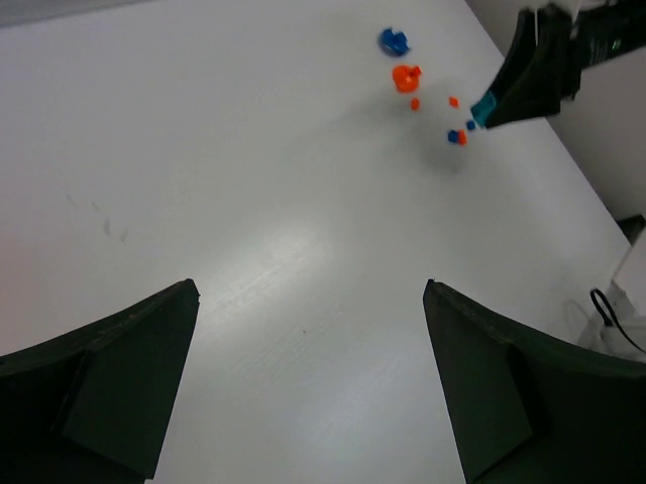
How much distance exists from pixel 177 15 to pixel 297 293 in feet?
1.169

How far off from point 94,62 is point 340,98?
0.290 meters

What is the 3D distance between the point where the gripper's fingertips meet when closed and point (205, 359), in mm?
260

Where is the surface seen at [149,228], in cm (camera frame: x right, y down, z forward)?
(-17.1, -1.4, 38.0)

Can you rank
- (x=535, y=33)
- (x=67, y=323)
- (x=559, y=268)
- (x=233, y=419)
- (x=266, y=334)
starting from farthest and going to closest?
(x=559, y=268)
(x=535, y=33)
(x=266, y=334)
(x=233, y=419)
(x=67, y=323)

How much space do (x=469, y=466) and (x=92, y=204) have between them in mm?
376

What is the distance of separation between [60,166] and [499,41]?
816 millimetres

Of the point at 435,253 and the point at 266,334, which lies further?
the point at 435,253

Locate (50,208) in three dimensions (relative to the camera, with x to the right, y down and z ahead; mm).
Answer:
(-245, -30, 348)

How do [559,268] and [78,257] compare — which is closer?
[78,257]

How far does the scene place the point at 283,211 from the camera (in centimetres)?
44.8

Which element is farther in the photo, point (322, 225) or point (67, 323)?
point (322, 225)

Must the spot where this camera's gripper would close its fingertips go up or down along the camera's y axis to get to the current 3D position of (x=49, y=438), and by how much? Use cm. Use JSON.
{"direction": "down", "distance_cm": 1.7}

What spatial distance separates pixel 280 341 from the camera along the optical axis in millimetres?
403

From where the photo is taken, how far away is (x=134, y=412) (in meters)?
0.102

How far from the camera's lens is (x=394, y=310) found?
47.4 centimetres

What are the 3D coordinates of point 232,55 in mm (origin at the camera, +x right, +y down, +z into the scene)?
(-115, -228, 480)

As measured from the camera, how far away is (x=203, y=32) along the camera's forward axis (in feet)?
1.546

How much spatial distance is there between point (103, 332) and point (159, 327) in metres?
0.024

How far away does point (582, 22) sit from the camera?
0.406 m

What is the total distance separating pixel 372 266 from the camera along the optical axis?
47.9 cm

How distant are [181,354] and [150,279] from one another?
25.9 cm

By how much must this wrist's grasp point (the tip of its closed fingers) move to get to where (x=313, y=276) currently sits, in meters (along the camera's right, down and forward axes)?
(-0.008, 0.020, 0.291)

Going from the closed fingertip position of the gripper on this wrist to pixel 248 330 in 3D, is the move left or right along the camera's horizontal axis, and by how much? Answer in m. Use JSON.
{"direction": "left", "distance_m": 0.071}

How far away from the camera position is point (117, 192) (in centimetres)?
37.7

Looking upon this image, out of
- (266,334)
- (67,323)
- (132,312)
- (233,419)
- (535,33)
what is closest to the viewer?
(132,312)

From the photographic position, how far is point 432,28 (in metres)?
0.674
